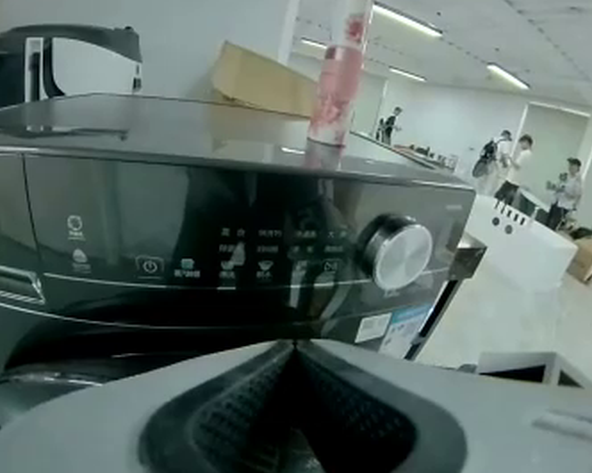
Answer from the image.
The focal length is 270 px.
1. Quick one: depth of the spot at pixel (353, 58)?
258 mm
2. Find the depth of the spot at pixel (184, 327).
207 mm
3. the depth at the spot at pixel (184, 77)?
1258 mm
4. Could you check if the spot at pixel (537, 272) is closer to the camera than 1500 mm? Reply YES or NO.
NO
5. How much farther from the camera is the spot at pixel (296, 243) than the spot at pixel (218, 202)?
31 mm
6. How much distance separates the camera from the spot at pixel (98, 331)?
191 mm
